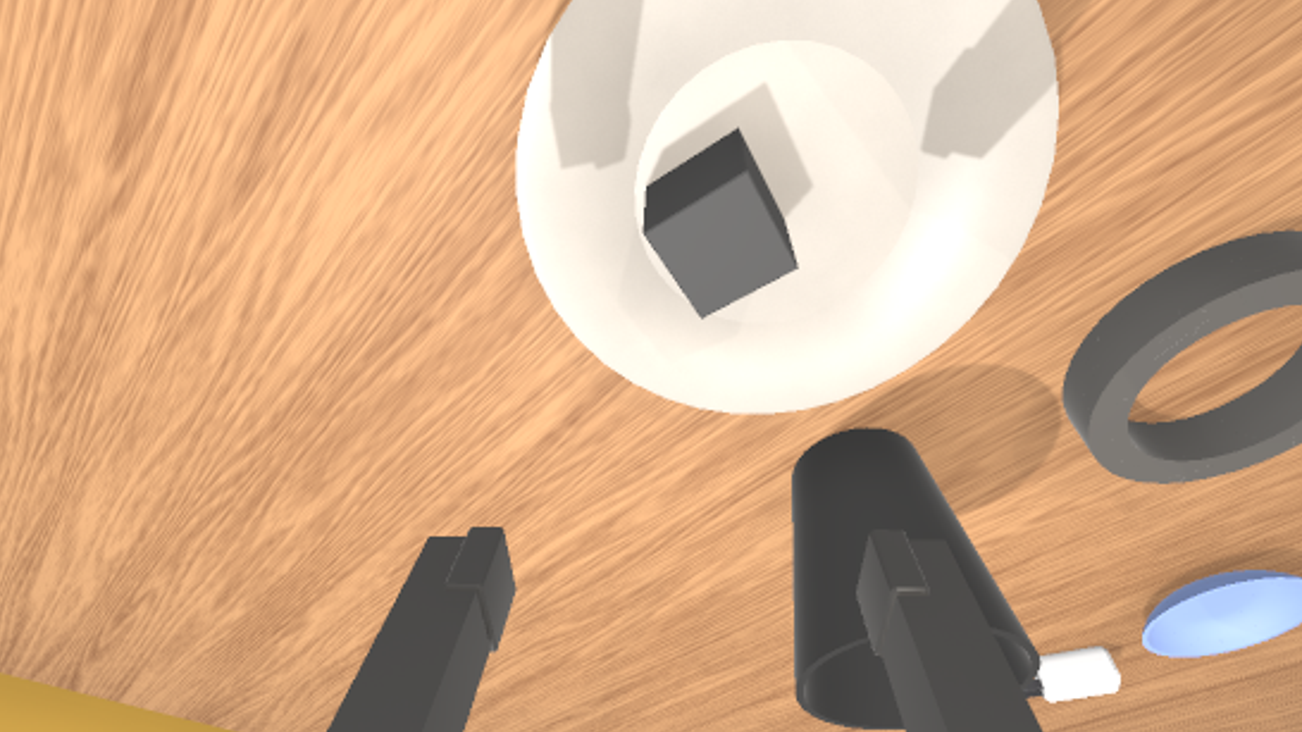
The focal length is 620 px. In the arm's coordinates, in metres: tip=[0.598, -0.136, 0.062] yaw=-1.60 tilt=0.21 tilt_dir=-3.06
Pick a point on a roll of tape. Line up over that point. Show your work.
Roll of tape: at (1217, 299)
Spot straight below the gripper: (679, 258)
Offset right in the image ≈ 0.179 m
Offset up in the image ≈ -0.006 m
Image right, in the arm's axes = (cos(yaw), sin(yaw)) = (cos(-1.60), sin(-1.60)) = (-0.029, -1.000)
Image up, in the arm's axes = (-sin(yaw), cos(yaw)) = (1.000, -0.029)
Move = offset right * image right + offset up * image up = 0.179 * (-0.029, -1.000) + (-0.006) * (1.000, -0.029) = (-0.011, -0.179) m
Goal = tip + move = (0.598, -0.136) + (-0.011, -0.179) = (0.587, -0.315) m
Distance to move = sqrt((-0.011)^2 + (-0.179)^2) = 0.179 m
Already lined up (within 0.02 m)? 0.179 >= 0.02, so no
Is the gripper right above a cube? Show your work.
Cube: at (718, 225)
Spot straight below the gripper: (679, 258)
Offset right in the image ≈ 0.011 m
Offset up in the image ≈ 0.027 m
Image right, in the arm's axes = (cos(yaw), sin(yaw)) = (cos(-1.60), sin(-1.60)) = (-0.029, -1.000)
Image up, in the arm's axes = (-sin(yaw), cos(yaw)) = (1.000, -0.029)
Move = offset right * image right + offset up * image up = 0.011 * (-0.029, -1.000) + 0.027 * (1.000, -0.029) = (0.027, -0.012) m
Goal = tip + move = (0.598, -0.136) + (0.027, -0.012) = (0.625, -0.148) m
Distance to move = sqrt(0.027^2 + (-0.012)^2) = 0.030 m
Lined up (within 0.02 m)? 0.030 >= 0.02, so no
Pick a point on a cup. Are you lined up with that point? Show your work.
Cup: at (828, 559)
Spot straight below the gripper: (679, 258)
Offset right in the image ≈ 0.056 m
Offset up in the image ≈ -0.089 m
Image right, in the arm's axes = (cos(yaw), sin(yaw)) = (cos(-1.60), sin(-1.60)) = (-0.029, -1.000)
Image up, in the arm's axes = (-sin(yaw), cos(yaw)) = (1.000, -0.029)
Move = offset right * image right + offset up * image up = 0.056 * (-0.029, -1.000) + (-0.089) * (1.000, -0.029) = (-0.091, -0.053) m
Goal = tip + move = (0.598, -0.136) + (-0.091, -0.053) = (0.507, -0.189) m
Distance to move = sqrt((-0.091)^2 + (-0.053)^2) = 0.105 m
Lined up (within 0.02 m)? 0.105 >= 0.02, so no
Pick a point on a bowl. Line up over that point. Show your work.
Bowl: at (1229, 613)
Spot straight below the gripper: (679, 258)
Offset right in the image ≈ 0.346 m
Offset up in the image ≈ -0.244 m
Image right, in the arm's axes = (cos(yaw), sin(yaw)) = (cos(-1.60), sin(-1.60)) = (-0.029, -1.000)
Image up, in the arm's axes = (-sin(yaw), cos(yaw)) = (1.000, -0.029)
Move = offset right * image right + offset up * image up = 0.346 * (-0.029, -1.000) + (-0.244) * (1.000, -0.029) = (-0.254, -0.339) m
Goal = tip + move = (0.598, -0.136) + (-0.254, -0.339) = (0.344, -0.475) m
Distance to move = sqrt((-0.254)^2 + (-0.339)^2) = 0.424 m
Already lined up (within 0.02 m)? 0.424 >= 0.02, so no
